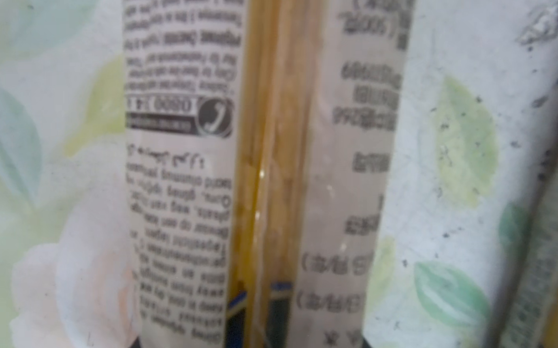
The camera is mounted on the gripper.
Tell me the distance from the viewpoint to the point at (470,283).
about 0.112 m
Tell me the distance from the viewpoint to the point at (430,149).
about 0.100 m
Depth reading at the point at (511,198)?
about 0.108 m
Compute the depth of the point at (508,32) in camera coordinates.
about 0.097 m
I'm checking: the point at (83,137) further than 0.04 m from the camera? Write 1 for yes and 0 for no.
1
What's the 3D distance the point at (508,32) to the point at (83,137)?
about 0.147 m
